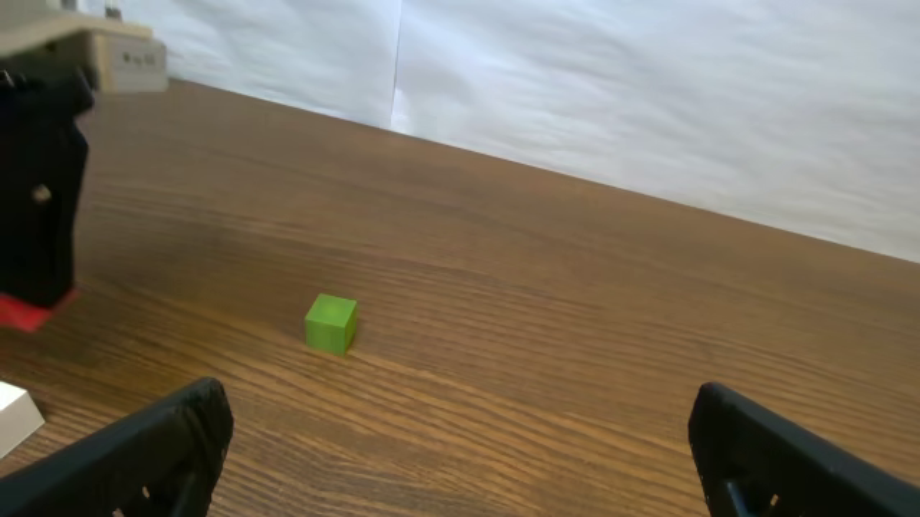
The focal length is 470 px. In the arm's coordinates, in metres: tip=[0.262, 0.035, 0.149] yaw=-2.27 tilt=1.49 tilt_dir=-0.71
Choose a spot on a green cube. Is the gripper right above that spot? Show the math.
Green cube: pixel (334, 310)
Going straight down, the gripper lands: below the image
Offset right in the image ≈ -0.065 m
Offset up in the image ≈ 0.179 m
Image right, in the arm's axes = (cos(yaw), sin(yaw)) = (cos(-2.27), sin(-2.27)) = (-0.644, -0.765)
Image up, in the arm's axes = (-sin(yaw), cos(yaw)) = (0.765, -0.644)
Move = offset right · image right + offset up · image up = -0.065 · (-0.644, -0.765) + 0.179 · (0.765, -0.644) = (0.179, -0.066) m
New position = tip + move = (0.262, 0.035) + (0.179, -0.066) = (0.441, -0.031) m
Distance to move = √(0.179² + (-0.066)²) = 0.191 m
Lined up (within 0.02 m)? 0.191 ≥ 0.02, so no
